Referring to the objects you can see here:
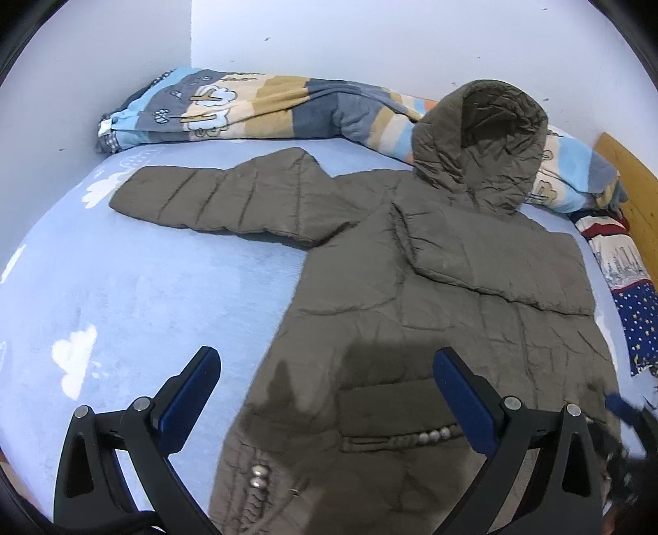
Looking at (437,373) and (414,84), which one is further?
(414,84)

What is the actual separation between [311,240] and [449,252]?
140mm

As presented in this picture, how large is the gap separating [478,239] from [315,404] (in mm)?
217

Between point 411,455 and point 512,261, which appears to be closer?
point 411,455

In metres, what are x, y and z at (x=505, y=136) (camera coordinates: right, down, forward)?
(0.350, -0.270, 0.348)

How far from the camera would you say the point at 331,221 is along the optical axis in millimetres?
269

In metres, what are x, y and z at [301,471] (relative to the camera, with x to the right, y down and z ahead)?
(-0.016, 0.123, 0.121)

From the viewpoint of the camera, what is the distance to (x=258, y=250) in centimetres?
28.0

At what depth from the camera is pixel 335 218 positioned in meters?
0.27

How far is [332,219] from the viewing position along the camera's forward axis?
27.1cm

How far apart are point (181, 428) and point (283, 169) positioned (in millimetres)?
310

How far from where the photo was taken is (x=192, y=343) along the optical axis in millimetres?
199

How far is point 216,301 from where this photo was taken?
230mm

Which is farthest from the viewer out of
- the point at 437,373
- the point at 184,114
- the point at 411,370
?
the point at 184,114

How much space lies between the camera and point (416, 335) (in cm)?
19.3

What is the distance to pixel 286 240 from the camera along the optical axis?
0.29m

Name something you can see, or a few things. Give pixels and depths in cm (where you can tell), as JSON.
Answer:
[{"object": "blue sheet", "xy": [144, 287], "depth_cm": 22.8}, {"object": "large olive-brown padded jacket", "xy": [431, 296], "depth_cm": 21.8}, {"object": "wooden board", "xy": [632, 181]}, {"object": "striped cartoon-print blanket", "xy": [254, 107], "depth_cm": 44.5}]

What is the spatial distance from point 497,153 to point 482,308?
36.3cm
